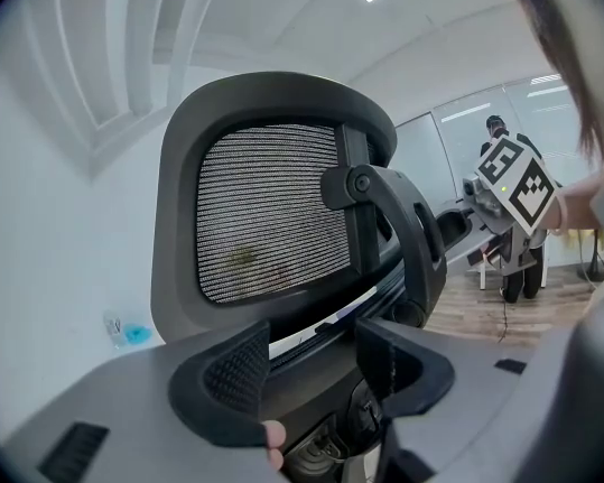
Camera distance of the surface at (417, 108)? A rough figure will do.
approximately 1.6m
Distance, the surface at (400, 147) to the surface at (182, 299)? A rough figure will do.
approximately 2.9m
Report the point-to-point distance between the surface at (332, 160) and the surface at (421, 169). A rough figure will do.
approximately 2.7m
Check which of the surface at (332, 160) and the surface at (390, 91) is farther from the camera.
the surface at (390, 91)
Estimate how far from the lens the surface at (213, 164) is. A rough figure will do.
approximately 0.1m
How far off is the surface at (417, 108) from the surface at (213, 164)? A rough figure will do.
approximately 2.9m
